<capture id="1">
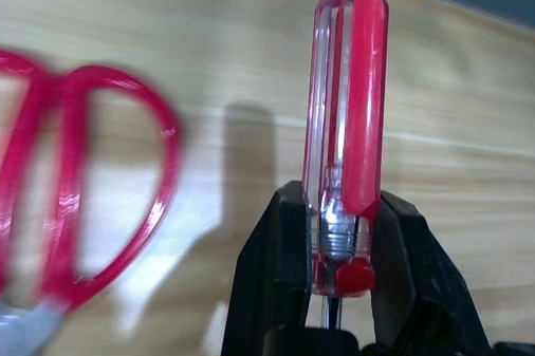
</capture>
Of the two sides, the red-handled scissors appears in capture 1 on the left.
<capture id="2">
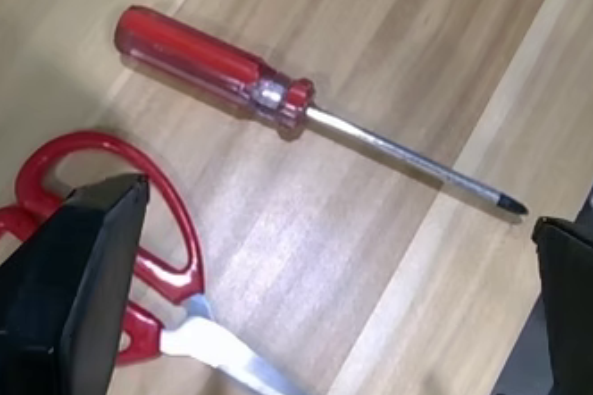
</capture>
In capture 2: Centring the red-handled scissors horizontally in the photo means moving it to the right.
